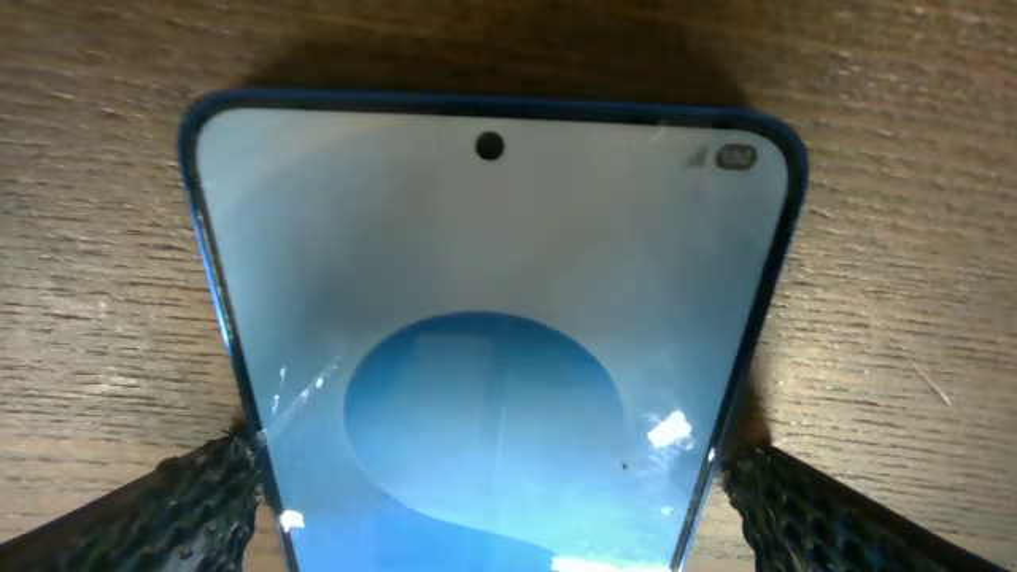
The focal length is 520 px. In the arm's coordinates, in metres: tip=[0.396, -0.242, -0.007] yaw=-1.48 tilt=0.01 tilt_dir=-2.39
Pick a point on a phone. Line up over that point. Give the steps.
Phone: at (493, 259)
Spot straight below the gripper: (504, 469)
Offset right in the picture: about -0.002 m
Offset up in the picture: about 0.046 m
Picture right, in the arm's axes = (cos(yaw), sin(yaw)) = (cos(-1.48), sin(-1.48)) = (0.091, -0.996)
Picture up, in the arm's axes = (-sin(yaw), cos(yaw)) = (0.996, 0.091)
Move = offset right * picture right + offset up * picture up = -0.002 * (0.091, -0.996) + 0.046 * (0.996, 0.091) = (0.046, 0.006) m
Target = tip + move = (0.396, -0.242) + (0.046, 0.006) = (0.442, -0.236) m
Length of the move = sqrt(0.046^2 + 0.006^2) = 0.046 m
Already lined up (within 0.02 m)? 0.046 >= 0.02, so no
